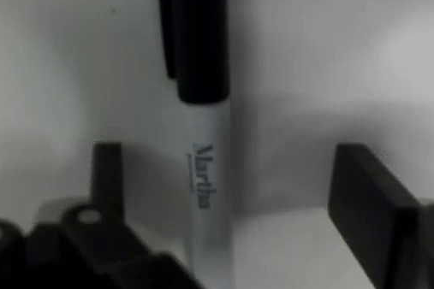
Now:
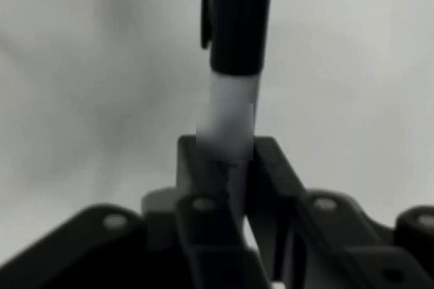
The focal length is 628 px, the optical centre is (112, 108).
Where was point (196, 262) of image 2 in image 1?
on the gripper
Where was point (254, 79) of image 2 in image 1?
moved
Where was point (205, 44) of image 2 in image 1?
moved
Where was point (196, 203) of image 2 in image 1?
on the gripper
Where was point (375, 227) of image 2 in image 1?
on the gripper
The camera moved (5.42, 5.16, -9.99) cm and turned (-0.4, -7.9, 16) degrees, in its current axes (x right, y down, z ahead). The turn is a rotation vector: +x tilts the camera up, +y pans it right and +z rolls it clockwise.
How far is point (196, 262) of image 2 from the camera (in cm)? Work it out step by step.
Match in image 1: it moves with the camera, so can't triangulate
Depth by eye ≈ 10.1 cm
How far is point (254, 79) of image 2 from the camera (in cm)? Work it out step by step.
Match in image 1: it moved, so can't triangulate
Depth by eye ≈ 15.7 cm
